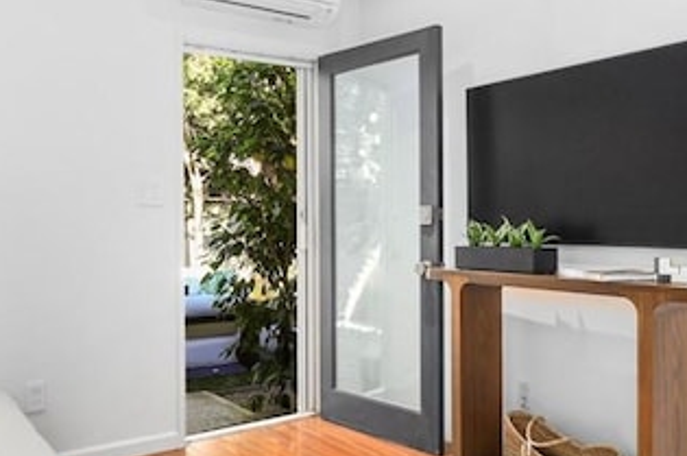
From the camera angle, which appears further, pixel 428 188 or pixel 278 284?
pixel 278 284

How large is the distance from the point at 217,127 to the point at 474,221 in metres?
2.05

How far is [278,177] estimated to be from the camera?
4420 millimetres

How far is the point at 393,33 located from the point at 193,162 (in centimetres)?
273

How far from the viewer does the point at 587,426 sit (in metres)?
2.85

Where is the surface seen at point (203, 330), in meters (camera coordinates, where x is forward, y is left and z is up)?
(5.05, 1.05, -0.76)

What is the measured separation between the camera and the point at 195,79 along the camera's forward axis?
5.99m

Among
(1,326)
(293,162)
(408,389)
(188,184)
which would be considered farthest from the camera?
(188,184)

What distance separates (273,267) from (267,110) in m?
1.03

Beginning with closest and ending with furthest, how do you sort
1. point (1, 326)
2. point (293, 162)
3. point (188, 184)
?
point (1, 326), point (293, 162), point (188, 184)

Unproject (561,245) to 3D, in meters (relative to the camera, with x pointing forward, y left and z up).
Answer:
(2.90, -0.92, -0.07)

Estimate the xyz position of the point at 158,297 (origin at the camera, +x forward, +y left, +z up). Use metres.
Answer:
(3.32, 0.92, -0.34)

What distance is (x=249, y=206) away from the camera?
446cm

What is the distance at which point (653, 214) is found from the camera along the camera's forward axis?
8.37 feet

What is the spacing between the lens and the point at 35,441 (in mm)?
2150

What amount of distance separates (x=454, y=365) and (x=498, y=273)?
49 cm

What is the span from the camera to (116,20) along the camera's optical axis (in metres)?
3.19

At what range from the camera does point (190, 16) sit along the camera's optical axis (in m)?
3.40

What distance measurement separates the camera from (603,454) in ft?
8.88

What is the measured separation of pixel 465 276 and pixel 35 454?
1.73m

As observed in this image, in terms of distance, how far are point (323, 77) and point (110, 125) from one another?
3.99 feet

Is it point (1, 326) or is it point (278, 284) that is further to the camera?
point (278, 284)

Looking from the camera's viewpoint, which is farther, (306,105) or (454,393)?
(306,105)
